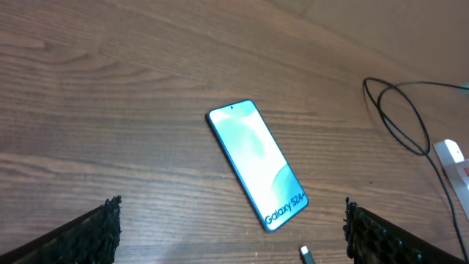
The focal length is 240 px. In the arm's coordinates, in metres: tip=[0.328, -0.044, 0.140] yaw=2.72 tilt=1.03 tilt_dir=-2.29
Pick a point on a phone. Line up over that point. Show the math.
Phone: pixel (274, 191)
Where the gripper would land: (158, 242)
Error right in the picture ~ 0.125 m
Error up in the picture ~ 0.061 m
Picture right, in the arm's axes = (cos(yaw), sin(yaw)) = (cos(2.72), sin(2.72)) = (-0.912, 0.409)
Picture up, in the arm's axes = (-sin(yaw), cos(yaw)) = (-0.409, -0.912)
Move = error right * picture right + error up * picture up = 0.125 * (-0.912, 0.409) + 0.061 * (-0.409, -0.912) = (-0.139, -0.005) m
New position = tip + move = (0.328, -0.044) + (-0.139, -0.005) = (0.189, -0.049) m
Length of the move = sqrt((-0.139)**2 + (-0.005)**2) = 0.139 m
Lined up before the move (within 0.02 m)? 0.139 >= 0.02, so no
